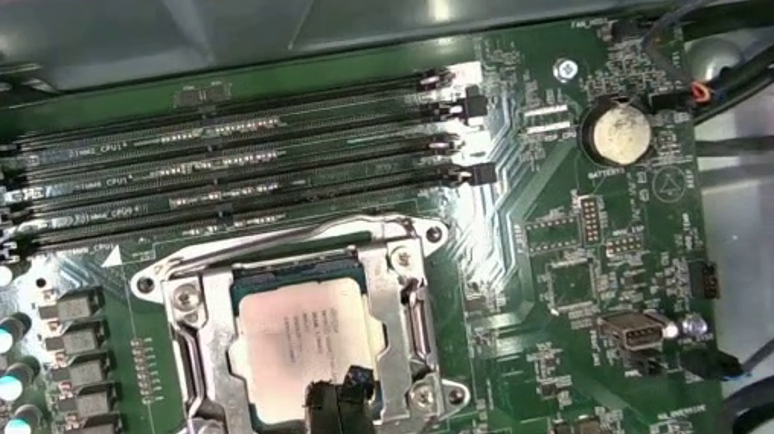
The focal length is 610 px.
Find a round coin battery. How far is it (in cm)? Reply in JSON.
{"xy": [611, 131], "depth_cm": 19.8}
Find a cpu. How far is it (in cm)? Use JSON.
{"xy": [297, 338], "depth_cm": 19.1}
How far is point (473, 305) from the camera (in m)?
0.203
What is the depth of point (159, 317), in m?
0.194
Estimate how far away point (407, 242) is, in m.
0.195
